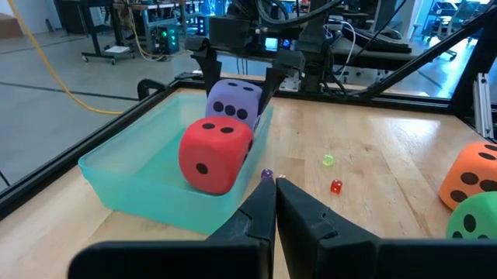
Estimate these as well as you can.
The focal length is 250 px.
(1) Okay, so there's the green die at pixel (471, 225). Is the purple die at pixel (234, 97) farther from the camera than that, or closer?
Solution: Farther
(2) Name the horizontal side of the red die at pixel (218, 136), as seen in the picture, where the gripper is.
Solution: Right
(3) Hey, in this wrist-cam shot, is the teal tray at pixel (130, 167) down or up from the green die at pixel (471, 225)?
Solution: Up
(4) When the green die at pixel (471, 225) is the comparison point, does the teal tray at pixel (130, 167) sit closer to the camera or farther from it?
Solution: Farther
